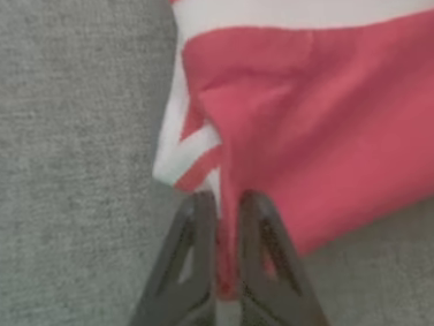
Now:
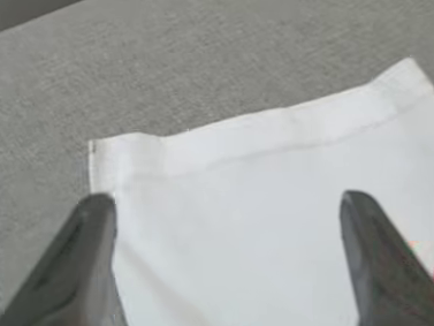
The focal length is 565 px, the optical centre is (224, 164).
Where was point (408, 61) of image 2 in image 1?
out of view
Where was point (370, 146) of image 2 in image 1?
out of view
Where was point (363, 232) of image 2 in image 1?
on the gripper
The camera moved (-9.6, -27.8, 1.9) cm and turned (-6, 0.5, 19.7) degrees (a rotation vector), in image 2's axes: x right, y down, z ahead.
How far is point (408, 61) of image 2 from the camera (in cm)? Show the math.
In image 1: out of view, so can't triangulate
Depth by eye ≈ 22.9 cm
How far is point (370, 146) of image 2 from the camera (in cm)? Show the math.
In image 1: out of view, so can't triangulate
Depth by eye ≈ 20.9 cm
